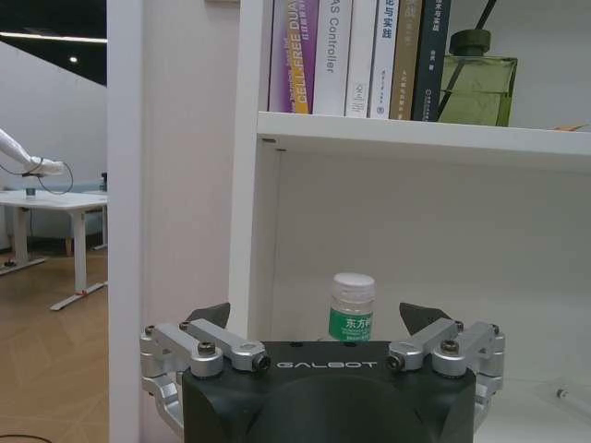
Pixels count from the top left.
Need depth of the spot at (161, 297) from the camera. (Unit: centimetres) 58.1 cm or so.
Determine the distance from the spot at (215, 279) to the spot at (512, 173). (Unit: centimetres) ~47.0 cm
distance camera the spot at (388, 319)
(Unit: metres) Approximately 0.561 m.
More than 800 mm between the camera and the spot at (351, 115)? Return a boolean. False
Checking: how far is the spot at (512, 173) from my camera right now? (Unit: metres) About 0.523 m from the camera.
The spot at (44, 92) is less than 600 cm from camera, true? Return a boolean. True
